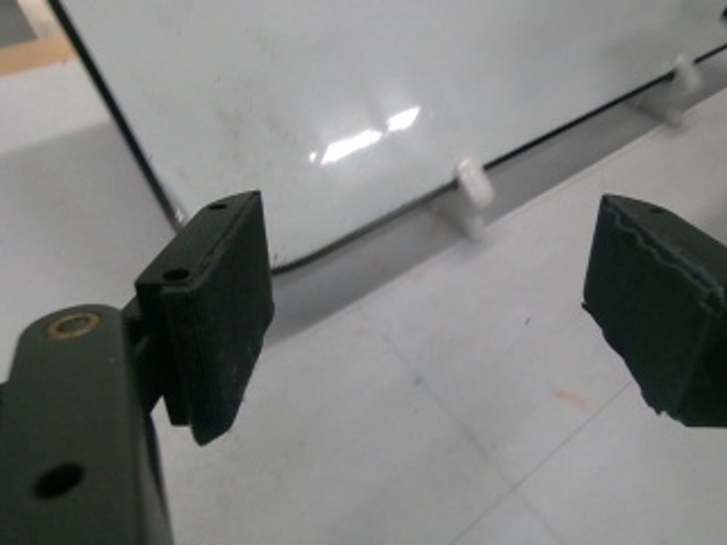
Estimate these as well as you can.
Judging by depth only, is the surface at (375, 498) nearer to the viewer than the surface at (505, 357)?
yes
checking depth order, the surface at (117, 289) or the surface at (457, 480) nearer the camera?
the surface at (457, 480)
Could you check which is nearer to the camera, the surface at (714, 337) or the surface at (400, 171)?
the surface at (714, 337)
